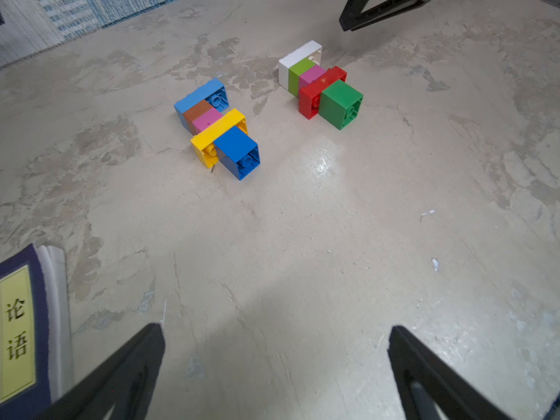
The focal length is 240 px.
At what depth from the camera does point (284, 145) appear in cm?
27.6

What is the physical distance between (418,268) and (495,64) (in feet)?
1.061

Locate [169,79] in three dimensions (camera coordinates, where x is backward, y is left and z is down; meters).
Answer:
(-0.336, 0.160, -0.178)

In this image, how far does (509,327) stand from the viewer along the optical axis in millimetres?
192

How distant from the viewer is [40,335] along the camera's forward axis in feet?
0.605

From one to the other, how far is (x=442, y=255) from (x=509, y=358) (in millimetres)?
79

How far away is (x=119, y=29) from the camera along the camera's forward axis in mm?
405

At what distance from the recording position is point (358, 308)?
20.0cm

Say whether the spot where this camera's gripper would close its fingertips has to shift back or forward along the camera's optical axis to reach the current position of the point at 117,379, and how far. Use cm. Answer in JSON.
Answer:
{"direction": "back", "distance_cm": 2.6}

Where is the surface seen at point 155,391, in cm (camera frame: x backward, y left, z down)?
(-18.1, 9.4, 12.8)

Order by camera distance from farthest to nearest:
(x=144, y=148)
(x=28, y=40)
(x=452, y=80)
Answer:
(x=28, y=40) → (x=452, y=80) → (x=144, y=148)

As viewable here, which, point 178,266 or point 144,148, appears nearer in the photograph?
point 178,266

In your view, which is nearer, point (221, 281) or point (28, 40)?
point (221, 281)

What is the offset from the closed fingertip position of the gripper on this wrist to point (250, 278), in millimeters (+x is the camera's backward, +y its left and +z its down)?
(-117, 26, 10)

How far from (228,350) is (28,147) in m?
0.343

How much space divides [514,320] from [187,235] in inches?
11.41

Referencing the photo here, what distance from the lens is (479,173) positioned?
255 millimetres

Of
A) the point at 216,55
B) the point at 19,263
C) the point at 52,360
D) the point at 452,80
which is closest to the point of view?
the point at 52,360

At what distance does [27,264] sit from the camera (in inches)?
8.02

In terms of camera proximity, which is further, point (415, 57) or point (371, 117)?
point (415, 57)

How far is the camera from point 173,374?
0.185 meters

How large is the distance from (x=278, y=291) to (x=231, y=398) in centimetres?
7.9

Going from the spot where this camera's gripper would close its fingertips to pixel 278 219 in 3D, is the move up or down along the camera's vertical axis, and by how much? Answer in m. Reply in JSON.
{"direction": "up", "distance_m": 0.039}

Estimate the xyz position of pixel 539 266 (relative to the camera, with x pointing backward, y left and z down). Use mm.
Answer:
(-212, -231, 47)

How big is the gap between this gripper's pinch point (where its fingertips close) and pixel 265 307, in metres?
0.111

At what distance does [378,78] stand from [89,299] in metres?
0.405

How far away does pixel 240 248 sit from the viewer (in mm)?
225
